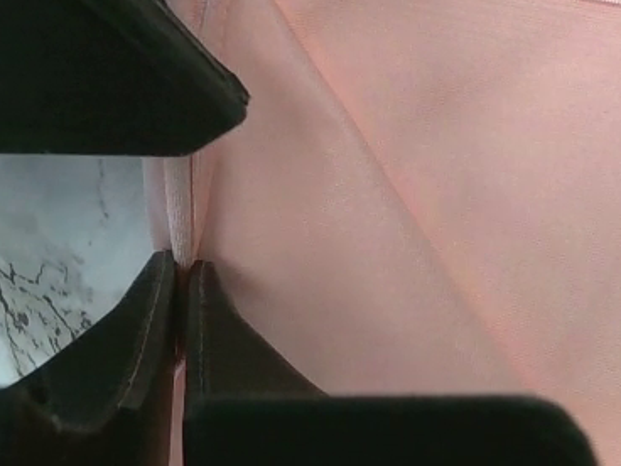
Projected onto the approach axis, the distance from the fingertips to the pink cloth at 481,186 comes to 0.4 inches.
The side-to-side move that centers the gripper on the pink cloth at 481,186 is 2.5 inches right.
